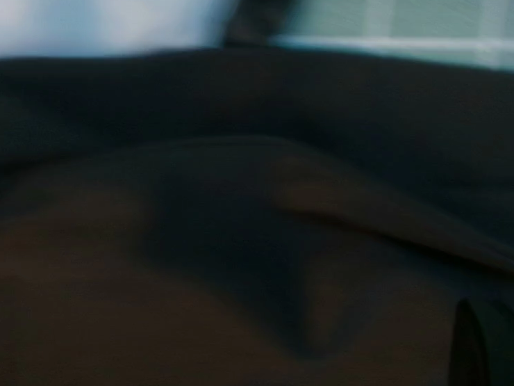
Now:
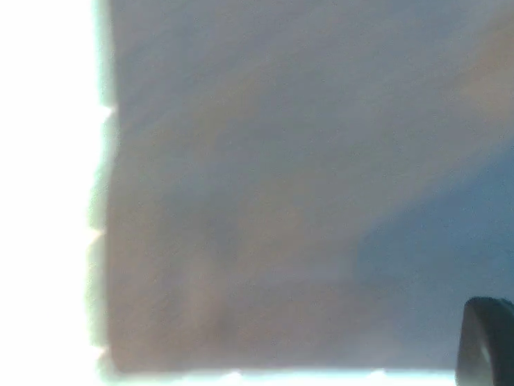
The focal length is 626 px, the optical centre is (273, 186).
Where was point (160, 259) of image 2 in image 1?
out of view
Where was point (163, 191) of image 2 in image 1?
out of view
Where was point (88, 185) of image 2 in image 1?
out of view
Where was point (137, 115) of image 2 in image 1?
out of view
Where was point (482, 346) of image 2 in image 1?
on the gripper
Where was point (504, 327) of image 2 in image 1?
on the gripper
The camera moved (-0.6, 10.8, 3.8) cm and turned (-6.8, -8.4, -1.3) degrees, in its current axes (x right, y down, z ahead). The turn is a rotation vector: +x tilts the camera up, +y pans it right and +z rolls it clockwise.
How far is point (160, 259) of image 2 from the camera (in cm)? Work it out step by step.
Same point in image 1: out of view, so can't triangulate
Depth by eye ~ 19.5 cm
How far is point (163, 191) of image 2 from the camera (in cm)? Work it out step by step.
Same point in image 1: out of view, so can't triangulate
Depth by eye ~ 19.3 cm
